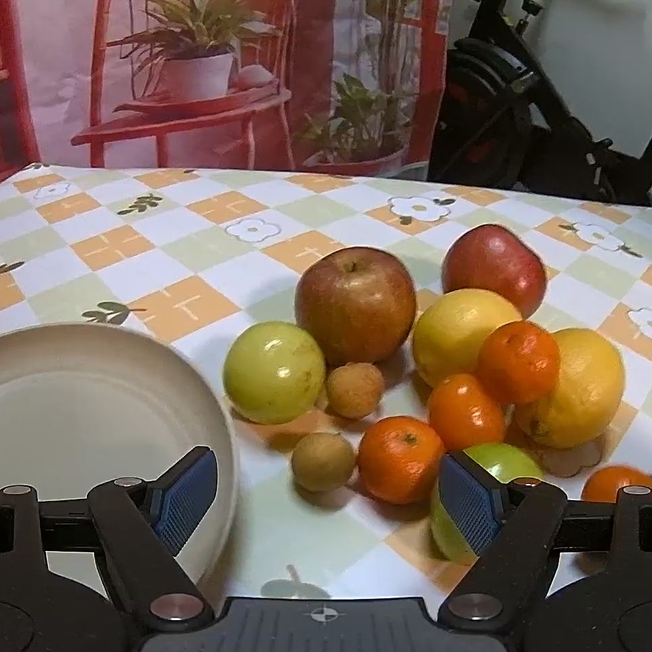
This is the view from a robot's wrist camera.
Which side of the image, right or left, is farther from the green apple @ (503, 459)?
left
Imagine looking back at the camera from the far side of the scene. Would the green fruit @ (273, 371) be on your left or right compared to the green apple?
right
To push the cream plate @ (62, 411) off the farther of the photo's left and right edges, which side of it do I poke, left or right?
left
